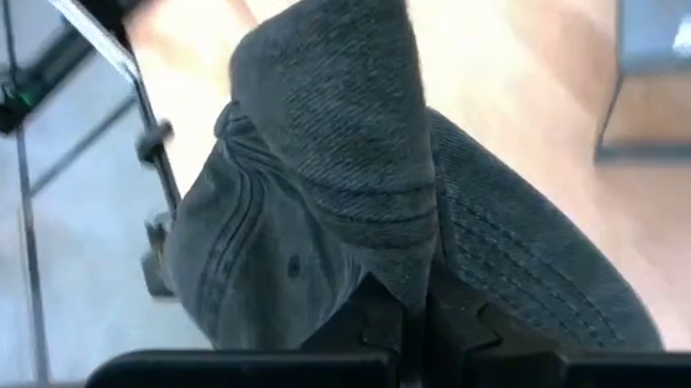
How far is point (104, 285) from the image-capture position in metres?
1.899

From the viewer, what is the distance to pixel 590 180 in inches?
11.18

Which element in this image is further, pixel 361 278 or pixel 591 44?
pixel 591 44

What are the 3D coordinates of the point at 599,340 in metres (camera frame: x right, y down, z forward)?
(0.075, 0.043, 0.112)

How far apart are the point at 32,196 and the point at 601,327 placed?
2975mm

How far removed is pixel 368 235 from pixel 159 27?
0.612m

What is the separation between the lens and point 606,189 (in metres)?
0.278

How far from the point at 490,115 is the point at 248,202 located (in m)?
0.256

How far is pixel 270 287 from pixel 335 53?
0.081 metres

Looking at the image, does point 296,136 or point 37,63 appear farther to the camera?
point 37,63

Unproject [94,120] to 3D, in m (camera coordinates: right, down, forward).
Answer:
(-1.408, -0.414, 2.294)

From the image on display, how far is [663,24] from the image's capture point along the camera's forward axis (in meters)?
0.164

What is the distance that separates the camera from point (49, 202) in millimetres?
2298

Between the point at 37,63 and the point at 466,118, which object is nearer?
the point at 466,118

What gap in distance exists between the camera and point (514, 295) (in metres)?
0.109

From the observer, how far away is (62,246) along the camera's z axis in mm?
2134

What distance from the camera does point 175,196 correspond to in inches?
18.85

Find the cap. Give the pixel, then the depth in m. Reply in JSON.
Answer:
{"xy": [361, 148], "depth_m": 0.088}
